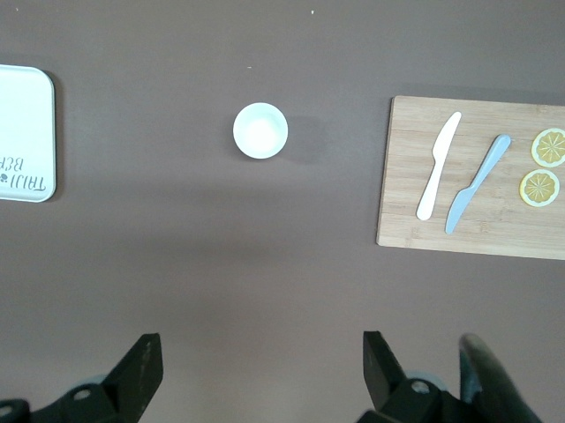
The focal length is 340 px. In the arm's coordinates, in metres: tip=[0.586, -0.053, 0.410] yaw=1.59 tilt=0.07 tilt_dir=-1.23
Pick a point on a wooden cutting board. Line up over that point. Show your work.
Wooden cutting board: at (405, 176)
Going straight down, the gripper lands at: (292, 214)
Gap right in the picture ≈ 0.180 m
Gap up in the picture ≈ 0.062 m
Picture right, in the arm's axes = (cos(yaw), sin(yaw)) = (cos(1.59), sin(1.59)) = (-0.019, 1.000)
Picture up, in the arm's axes = (-sin(yaw), cos(yaw)) = (-1.000, -0.019)
Move = gap right × picture right + gap up × picture up = 0.180 × (-0.019, 1.000) + 0.062 × (-1.000, -0.019) = (-0.065, 0.179) m
Target = tip + move = (0.586, -0.053) + (-0.065, 0.179) = (0.521, 0.126) m
Length of the move = √((-0.065)² + 0.179²) = 0.190 m
Lined up to begin with (within 0.02 m)? 0.190 ≥ 0.02, so no
